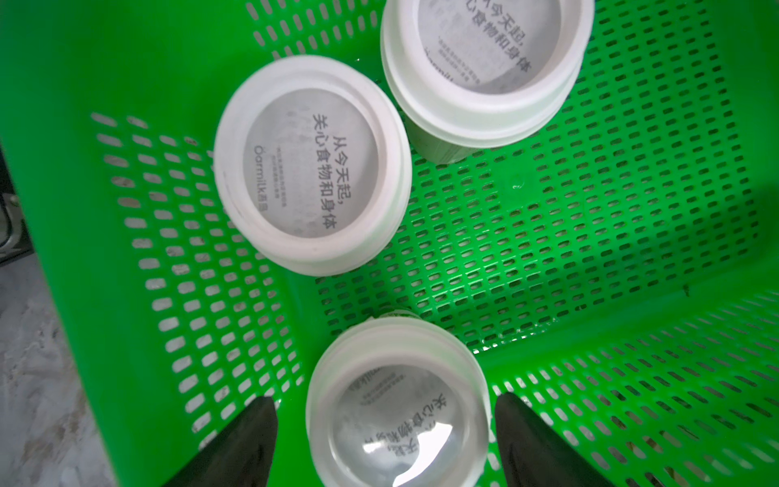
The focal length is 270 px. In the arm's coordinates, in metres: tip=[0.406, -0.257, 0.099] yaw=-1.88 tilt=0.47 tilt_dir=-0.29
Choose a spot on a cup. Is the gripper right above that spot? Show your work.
Cup: at (396, 358)
Going straight down, the gripper lands at: (385, 402)
Error right in the picture ≈ 0.004 m
Error up in the picture ≈ 0.018 m
Picture right, in the arm's axes = (cos(yaw), sin(yaw)) = (cos(-1.88), sin(-1.88)) = (-0.304, -0.953)
Picture up, in the arm's axes = (-sin(yaw), cos(yaw)) = (0.953, -0.304)
Move = error right × picture right + error up × picture up = 0.004 × (-0.304, -0.953) + 0.018 × (0.953, -0.304) = (0.016, -0.009) m
New position = tip + move = (0.406, -0.257) + (0.016, -0.009) = (0.422, -0.266) m
Length of the move = √(0.016² + (-0.009)²) = 0.018 m
Lined up (within 0.02 m)? 0.018 < 0.02, so yes
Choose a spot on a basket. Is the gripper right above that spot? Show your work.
Basket: at (632, 380)
Going straight down, the gripper lands at: (385, 402)
Error right in the picture ≈ 0.123 m
Error up in the picture ≈ -0.009 m, after correcting for the viewing angle (in raw pixels, the point is above the landing spot)
Picture right, in the arm's axes = (cos(yaw), sin(yaw)) = (cos(-1.88), sin(-1.88)) = (-0.304, -0.953)
Picture up, in the arm's axes = (-sin(yaw), cos(yaw)) = (0.953, -0.304)
Move = error right × picture right + error up × picture up = 0.123 × (-0.304, -0.953) + (-0.009) × (0.953, -0.304) = (-0.046, -0.114) m
New position = tip + move = (0.406, -0.257) + (-0.046, -0.114) = (0.360, -0.371) m
Length of the move = √((-0.046)² + (-0.114)²) = 0.123 m
Lined up (within 0.02 m)? 0.123 ≥ 0.02, so no
